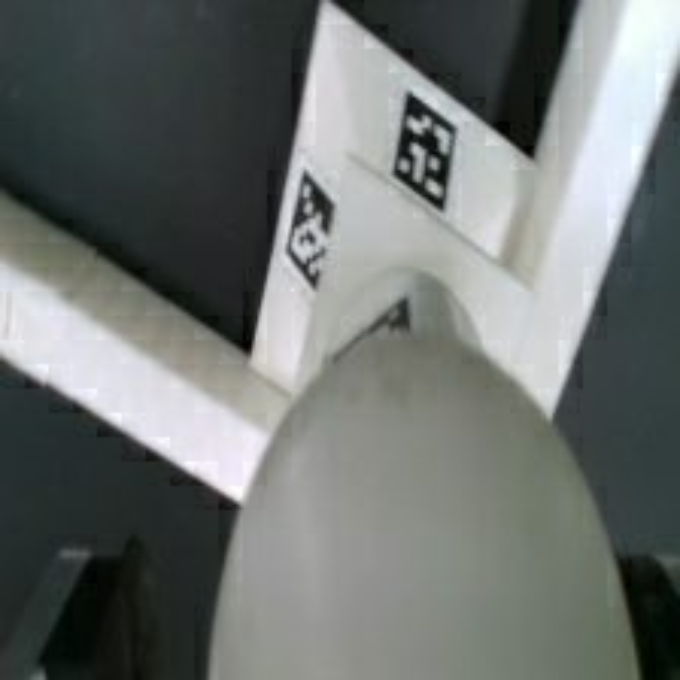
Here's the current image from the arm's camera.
Given the spot at 71,520 and the spot at 101,113, return the one closer to the camera.
the spot at 101,113

Give me the depth of the spot at 547,359.
17.1cm

Which is the closer of the two, the spot at 122,65 or the spot at 122,438?
the spot at 122,65

What's the camera depth reading for the spot at 144,526?
22.3cm

Is the spot at 654,159 more than 9.7cm from where the picture was taken? Yes or no?
yes

